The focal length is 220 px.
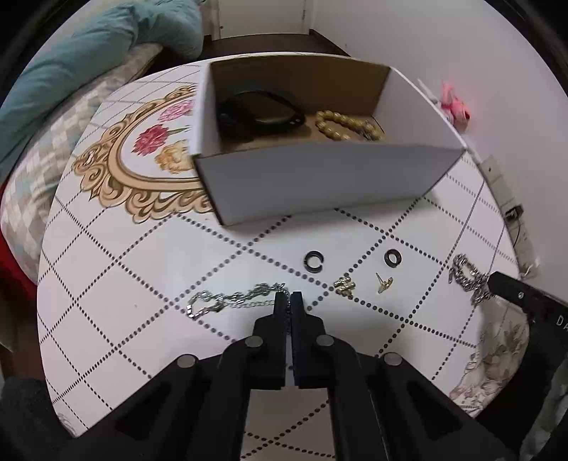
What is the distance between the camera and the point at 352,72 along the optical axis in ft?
0.497

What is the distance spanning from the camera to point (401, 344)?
12.4cm

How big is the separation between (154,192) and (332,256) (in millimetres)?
150

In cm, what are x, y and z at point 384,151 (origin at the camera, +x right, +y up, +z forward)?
(5.3, 4.8, 10.1)

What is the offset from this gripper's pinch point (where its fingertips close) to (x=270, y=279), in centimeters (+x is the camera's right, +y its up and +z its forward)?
(-1.0, 1.0, 0.5)

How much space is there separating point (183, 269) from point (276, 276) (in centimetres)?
6.3

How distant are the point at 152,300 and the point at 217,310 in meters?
0.048

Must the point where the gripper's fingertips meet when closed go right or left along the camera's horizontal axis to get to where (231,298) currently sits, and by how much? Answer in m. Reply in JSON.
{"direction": "left", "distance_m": 0.034}

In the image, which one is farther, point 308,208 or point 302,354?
point 308,208

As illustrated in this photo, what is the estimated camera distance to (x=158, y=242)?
5.45 inches

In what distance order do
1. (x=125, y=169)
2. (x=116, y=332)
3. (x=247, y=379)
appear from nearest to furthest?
1. (x=247, y=379)
2. (x=116, y=332)
3. (x=125, y=169)

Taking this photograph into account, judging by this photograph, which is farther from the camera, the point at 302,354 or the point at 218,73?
the point at 218,73

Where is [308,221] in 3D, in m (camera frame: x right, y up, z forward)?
(0.016, 0.014, 0.152)

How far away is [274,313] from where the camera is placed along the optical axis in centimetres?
10.0

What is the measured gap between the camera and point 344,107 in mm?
191

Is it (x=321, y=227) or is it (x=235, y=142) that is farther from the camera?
(x=235, y=142)

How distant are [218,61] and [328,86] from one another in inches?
4.08

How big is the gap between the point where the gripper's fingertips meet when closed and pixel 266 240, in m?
0.040

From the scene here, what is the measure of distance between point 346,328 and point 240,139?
172 mm

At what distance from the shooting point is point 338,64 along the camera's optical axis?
142 mm

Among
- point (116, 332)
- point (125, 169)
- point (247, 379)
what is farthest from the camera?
point (125, 169)

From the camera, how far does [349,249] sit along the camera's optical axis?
147mm

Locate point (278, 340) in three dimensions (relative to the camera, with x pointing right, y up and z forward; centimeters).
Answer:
(-0.3, -4.1, 8.3)

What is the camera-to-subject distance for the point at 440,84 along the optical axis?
52.7cm

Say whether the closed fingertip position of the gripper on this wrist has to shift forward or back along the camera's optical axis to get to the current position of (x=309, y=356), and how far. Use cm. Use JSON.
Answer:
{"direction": "back", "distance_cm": 5.6}

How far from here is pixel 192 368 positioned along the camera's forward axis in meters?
0.062

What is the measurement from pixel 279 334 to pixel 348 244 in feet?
0.281
